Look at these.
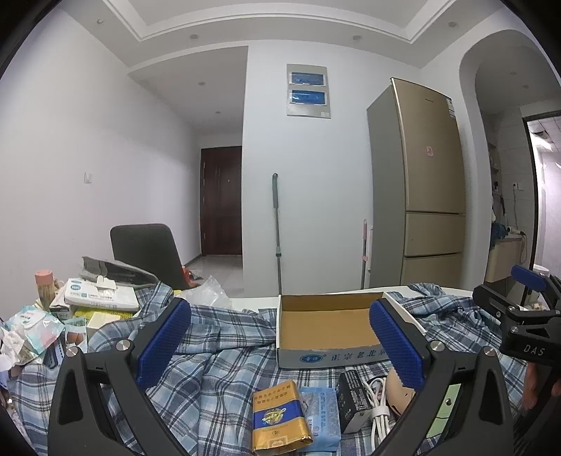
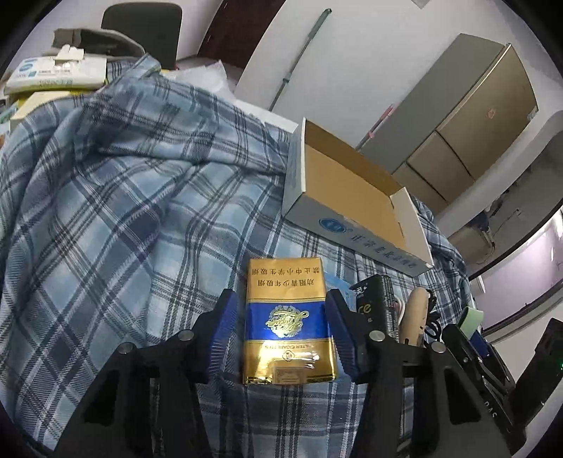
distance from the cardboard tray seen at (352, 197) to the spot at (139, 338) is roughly 31.1 cm
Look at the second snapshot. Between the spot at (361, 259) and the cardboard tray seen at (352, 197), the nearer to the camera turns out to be the spot at (361, 259).
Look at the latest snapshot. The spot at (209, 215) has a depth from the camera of 17.1 cm.
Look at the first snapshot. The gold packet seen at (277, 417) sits 15.5 cm from the camera.
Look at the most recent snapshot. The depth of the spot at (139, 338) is 9.7 cm.
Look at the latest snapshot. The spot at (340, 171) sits 33.8 cm from the camera.
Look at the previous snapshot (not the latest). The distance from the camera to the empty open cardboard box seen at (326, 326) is 38.4 cm.
